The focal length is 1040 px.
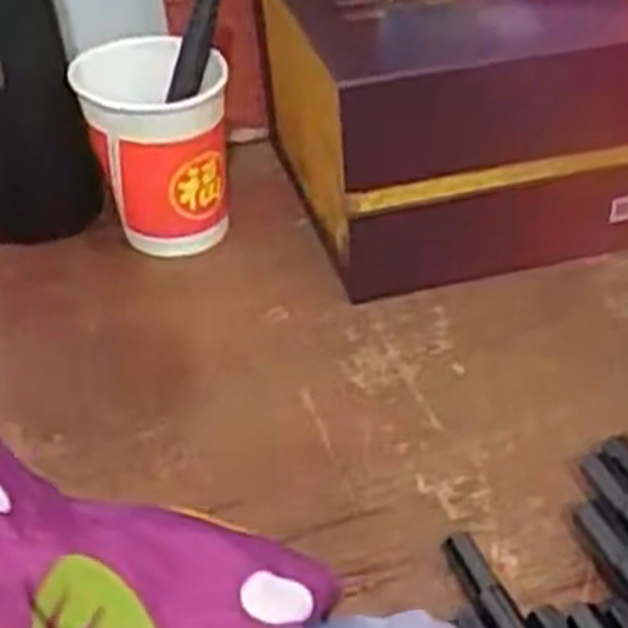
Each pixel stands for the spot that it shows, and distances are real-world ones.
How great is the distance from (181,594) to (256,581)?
0.055 feet

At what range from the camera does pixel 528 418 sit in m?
0.431

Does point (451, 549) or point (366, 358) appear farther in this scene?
point (366, 358)

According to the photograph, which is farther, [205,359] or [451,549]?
[205,359]

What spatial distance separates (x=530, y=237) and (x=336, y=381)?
4.98 inches

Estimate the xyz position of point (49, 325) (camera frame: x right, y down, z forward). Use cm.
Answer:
(-12.8, 0.7, 52.6)

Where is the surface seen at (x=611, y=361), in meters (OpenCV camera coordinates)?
(0.134, 0.021, 0.458)

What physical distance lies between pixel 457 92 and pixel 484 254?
0.086m

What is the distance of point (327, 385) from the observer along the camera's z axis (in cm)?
46.1

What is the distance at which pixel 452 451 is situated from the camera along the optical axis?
0.413 metres

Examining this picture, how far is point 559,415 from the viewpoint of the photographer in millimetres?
434

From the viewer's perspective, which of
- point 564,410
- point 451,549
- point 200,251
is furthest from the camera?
point 200,251

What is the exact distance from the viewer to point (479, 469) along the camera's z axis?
15.90 inches

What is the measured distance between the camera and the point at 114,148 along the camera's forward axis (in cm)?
49.7

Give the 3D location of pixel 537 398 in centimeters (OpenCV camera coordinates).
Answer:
(9.7, 3.6, 44.3)

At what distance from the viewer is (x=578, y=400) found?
1.446 feet

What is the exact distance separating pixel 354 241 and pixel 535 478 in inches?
5.88

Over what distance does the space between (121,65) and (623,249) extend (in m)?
0.271

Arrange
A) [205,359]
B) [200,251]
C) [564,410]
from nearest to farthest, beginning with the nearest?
[564,410], [205,359], [200,251]

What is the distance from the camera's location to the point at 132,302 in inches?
20.25

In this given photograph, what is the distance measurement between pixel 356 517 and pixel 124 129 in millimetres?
222

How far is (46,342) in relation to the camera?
52.1 cm
